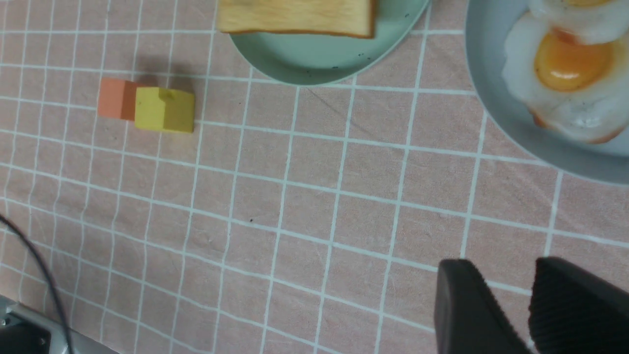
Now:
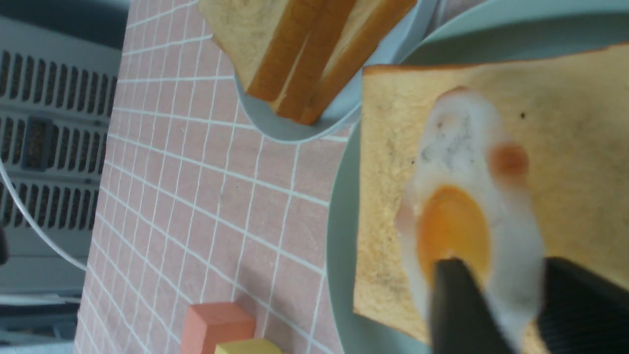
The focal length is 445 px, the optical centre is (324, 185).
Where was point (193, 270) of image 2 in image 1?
[84, 83]
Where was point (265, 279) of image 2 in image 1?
[162, 57]
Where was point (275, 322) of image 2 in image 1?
[177, 80]
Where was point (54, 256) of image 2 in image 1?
out of view
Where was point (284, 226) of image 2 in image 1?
[175, 13]
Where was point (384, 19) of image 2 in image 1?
out of view
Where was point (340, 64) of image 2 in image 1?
out of view
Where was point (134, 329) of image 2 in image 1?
[15, 164]
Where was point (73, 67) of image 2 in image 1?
out of view
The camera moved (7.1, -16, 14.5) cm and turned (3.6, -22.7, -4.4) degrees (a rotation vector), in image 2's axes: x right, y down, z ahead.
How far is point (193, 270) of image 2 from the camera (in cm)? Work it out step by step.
In image 1: (84, 83)
Lens distortion: small
Without the rotation = (84, 83) rotated by (-3.6, 22.7, 4.4) degrees = (288, 113)
Parallax in y = 113 - 270 = -157 px
Pixels from centre = 113 - 185 = -72 px
Depth = (focal length × move down - pixels from centre × move ahead) / parallax = (445 × (-16) - (-72) × 14.5) / (-157) = (-7120 - (-1044)) / (-157) = -6076 / (-157) = 38.7 cm
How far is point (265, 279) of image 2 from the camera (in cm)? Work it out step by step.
In image 1: (162, 57)
Lens distortion: small
Without the rotation = (162, 57) rotated by (-3.6, 22.7, 4.4) degrees = (354, 89)
Parallax in y = 89 - 279 = -190 px
Pixels from centre = 89 - 185 = -96 px
Depth = (focal length × move down - pixels from centre × move ahead) / parallax = (445 × (-16) - (-96) × 14.5) / (-190) = (-7120 - (-1392)) / (-190) = -5728 / (-190) = 30.1 cm
